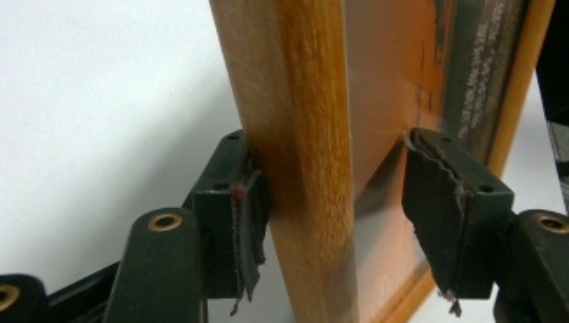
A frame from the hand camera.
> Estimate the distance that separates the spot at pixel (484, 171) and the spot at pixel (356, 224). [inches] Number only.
1.4
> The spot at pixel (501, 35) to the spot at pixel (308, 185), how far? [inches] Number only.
4.7
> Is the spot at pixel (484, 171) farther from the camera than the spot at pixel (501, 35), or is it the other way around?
spot at pixel (501, 35)
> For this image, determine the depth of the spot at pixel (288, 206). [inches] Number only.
3.4
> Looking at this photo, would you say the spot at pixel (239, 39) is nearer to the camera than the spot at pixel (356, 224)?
Yep.
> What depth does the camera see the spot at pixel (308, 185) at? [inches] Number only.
3.0
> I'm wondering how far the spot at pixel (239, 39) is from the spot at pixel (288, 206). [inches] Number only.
1.5
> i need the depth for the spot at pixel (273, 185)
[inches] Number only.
3.4
